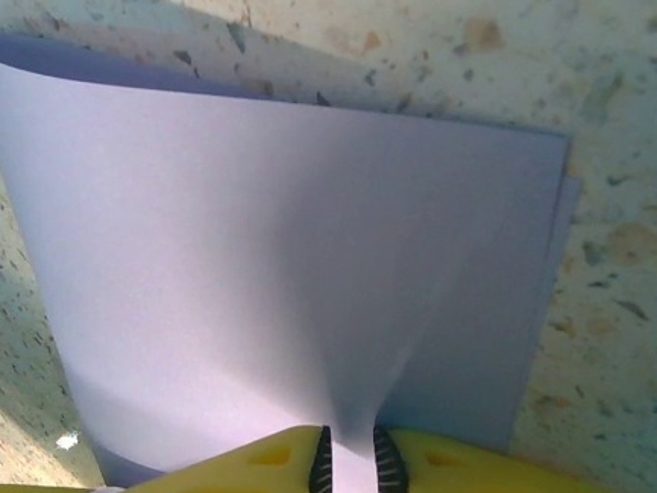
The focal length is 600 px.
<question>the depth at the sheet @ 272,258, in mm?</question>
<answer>84 millimetres</answer>
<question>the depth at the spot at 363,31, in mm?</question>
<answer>62 millimetres</answer>
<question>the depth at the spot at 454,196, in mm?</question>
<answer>64 millimetres</answer>
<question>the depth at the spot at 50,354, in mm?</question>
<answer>152 millimetres</answer>
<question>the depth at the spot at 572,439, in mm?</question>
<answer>72 millimetres</answer>
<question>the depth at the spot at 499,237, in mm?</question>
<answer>64 millimetres</answer>
